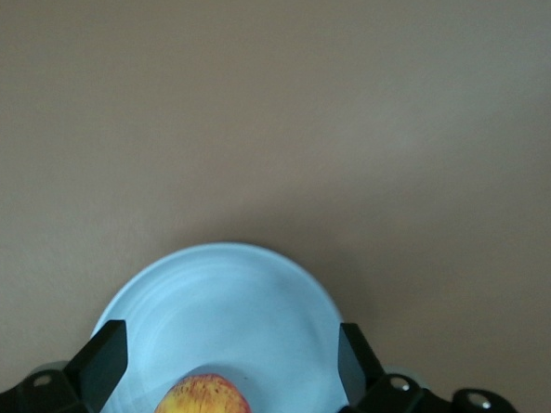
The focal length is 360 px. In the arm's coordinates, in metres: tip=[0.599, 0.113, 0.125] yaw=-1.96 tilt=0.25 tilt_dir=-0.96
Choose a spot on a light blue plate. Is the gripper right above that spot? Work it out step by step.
Light blue plate: pixel (231, 310)
Going straight down, the gripper lands at: (223, 306)
Offset right in the image ≈ 0.007 m
Offset up in the image ≈ -0.004 m
Image right, in the arm's axes = (cos(yaw), sin(yaw)) = (cos(-1.96), sin(-1.96)) = (-0.379, -0.925)
Image up, in the arm's axes = (-sin(yaw), cos(yaw)) = (0.925, -0.379)
Move = offset right × image right + offset up × image up = 0.007 × (-0.379, -0.925) + (-0.004) × (0.925, -0.379) = (-0.006, -0.005) m
New position = tip + move = (0.599, 0.113) + (-0.006, -0.005) = (0.593, 0.108) m
Length of the move = √((-0.006)² + (-0.005)²) = 0.008 m
Lined up (within 0.02 m)? 0.008 < 0.02, so yes
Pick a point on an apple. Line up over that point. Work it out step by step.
Apple: pixel (203, 399)
Going straight down, the gripper lands at: (223, 306)
Offset right in the image ≈ -0.016 m
Offset up in the image ≈ -0.053 m
Image right, in the arm's axes = (cos(yaw), sin(yaw)) = (cos(-1.96), sin(-1.96)) = (-0.379, -0.925)
Image up, in the arm's axes = (-sin(yaw), cos(yaw)) = (0.925, -0.379)
Move = offset right × image right + offset up × image up = -0.016 × (-0.379, -0.925) + (-0.053) × (0.925, -0.379) = (-0.043, 0.035) m
New position = tip + move = (0.599, 0.113) + (-0.043, 0.035) = (0.556, 0.148) m
Length of the move = √((-0.043)² + 0.035²) = 0.055 m
Lined up to begin with (within 0.02 m)? 0.055 ≥ 0.02, so no
